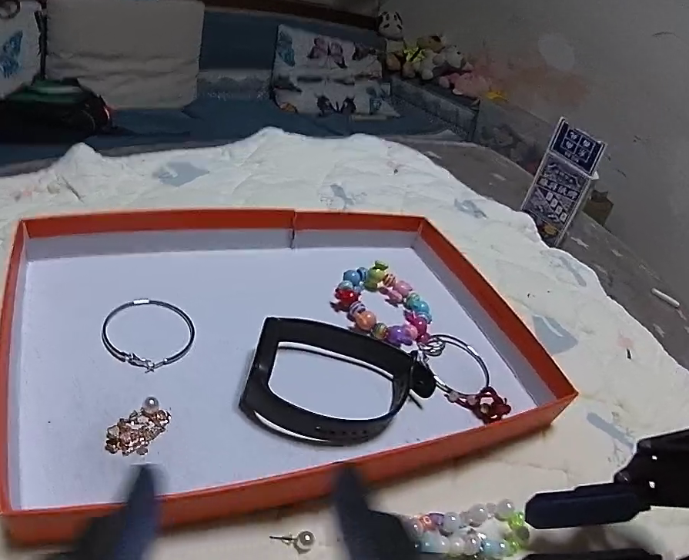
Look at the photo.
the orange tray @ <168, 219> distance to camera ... 28 cm
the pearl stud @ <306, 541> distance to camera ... 17 cm
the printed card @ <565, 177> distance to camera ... 49 cm
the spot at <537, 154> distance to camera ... 180 cm
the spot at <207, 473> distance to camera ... 18 cm
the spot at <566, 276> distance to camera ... 44 cm
